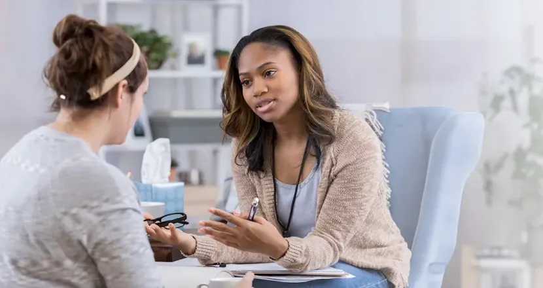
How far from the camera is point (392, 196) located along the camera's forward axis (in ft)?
12.7

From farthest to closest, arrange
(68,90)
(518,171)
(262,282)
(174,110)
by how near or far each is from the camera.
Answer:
(174,110) → (518,171) → (262,282) → (68,90)

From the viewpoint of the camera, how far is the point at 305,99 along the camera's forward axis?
3100 mm

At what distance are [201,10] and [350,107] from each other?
372 centimetres

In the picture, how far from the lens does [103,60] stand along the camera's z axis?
76.9 inches

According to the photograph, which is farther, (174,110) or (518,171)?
(174,110)

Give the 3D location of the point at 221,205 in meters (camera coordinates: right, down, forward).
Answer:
(-0.20, 0.25, 5.42)

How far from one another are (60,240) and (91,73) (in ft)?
0.84

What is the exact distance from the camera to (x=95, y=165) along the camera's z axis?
1.84 metres

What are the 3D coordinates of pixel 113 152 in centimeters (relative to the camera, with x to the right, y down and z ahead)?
(-90, 5, 761)

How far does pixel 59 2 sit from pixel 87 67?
5.70 m

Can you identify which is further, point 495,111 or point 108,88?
point 495,111

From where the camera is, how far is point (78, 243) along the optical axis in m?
1.85

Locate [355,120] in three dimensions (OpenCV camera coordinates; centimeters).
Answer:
(20, -6, 320)

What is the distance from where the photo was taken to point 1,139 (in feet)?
22.3

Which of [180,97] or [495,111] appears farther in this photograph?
[180,97]

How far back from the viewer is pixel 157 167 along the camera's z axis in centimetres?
370

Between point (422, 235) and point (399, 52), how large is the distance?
3.01m

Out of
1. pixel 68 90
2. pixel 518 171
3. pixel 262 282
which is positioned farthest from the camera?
pixel 518 171

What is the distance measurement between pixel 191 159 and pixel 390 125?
3.91m

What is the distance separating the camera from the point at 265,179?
3.25 m

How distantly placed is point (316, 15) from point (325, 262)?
4.23m

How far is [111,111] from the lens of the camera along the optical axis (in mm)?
2025
